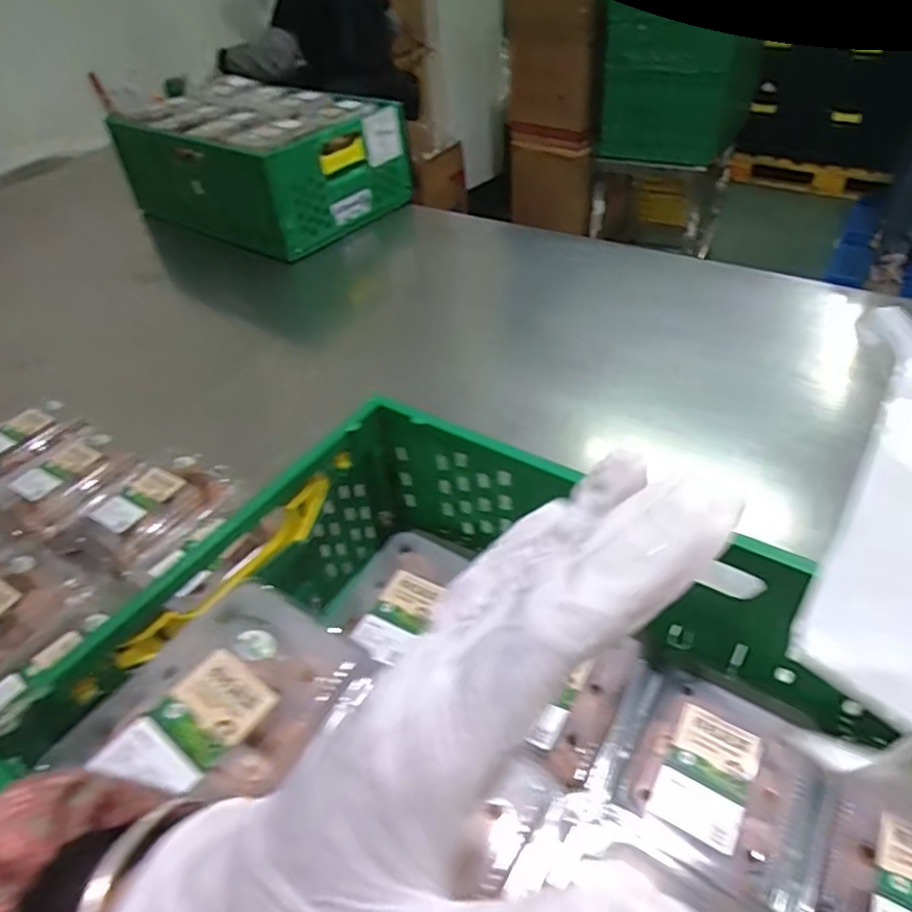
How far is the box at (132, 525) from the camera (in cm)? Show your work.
Edges: (88, 568), (209, 467)
True size ≈ 18.5 cm
Apparent size = √((209 − 88)² + (568 − 467)²) = 158 px
Focal length ≈ 620 px
Depth = focal length × true size / apparent size = 620 × 18.5 / 158 = 72.6 cm
